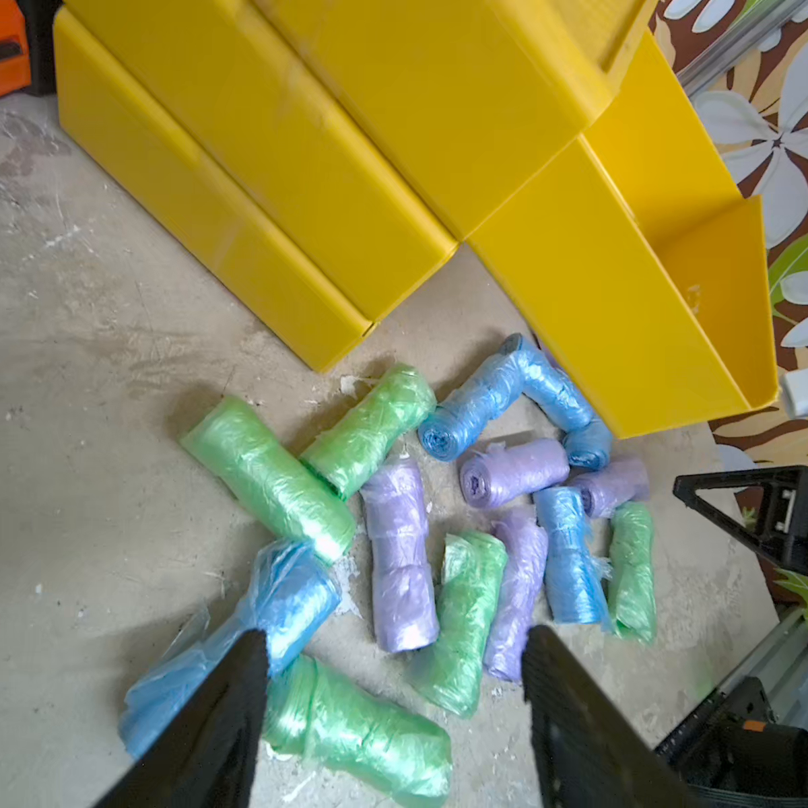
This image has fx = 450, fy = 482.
can u tell if the green roll at pixel <354, 734> is left or right of gripper
Left!
how much left or right till im lined up with the blue roll at pixel <279, 602>
Round it.
6 cm to the left.
fingertips to the green roll at pixel <354, 734>, forward component along the gripper's pointing direction only? Round it.
7 cm along the approach axis.
